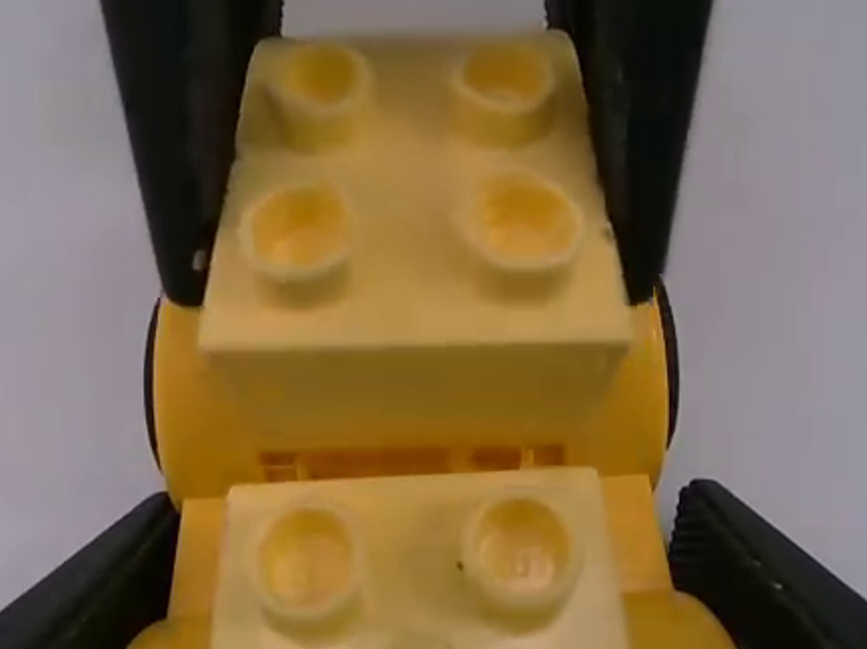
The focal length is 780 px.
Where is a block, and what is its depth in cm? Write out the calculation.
Location: (434, 596)
Opposite edges: (216, 594), (618, 594)
Apparent size = 618 - 216 = 402 px
Actual size ≈ 3.1 cm
Depth = focal length × actual size / apparent size = 780 × 3.1 / 402 = 6.0 cm
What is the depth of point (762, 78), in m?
0.155
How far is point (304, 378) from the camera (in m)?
0.065
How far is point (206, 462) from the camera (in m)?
0.082
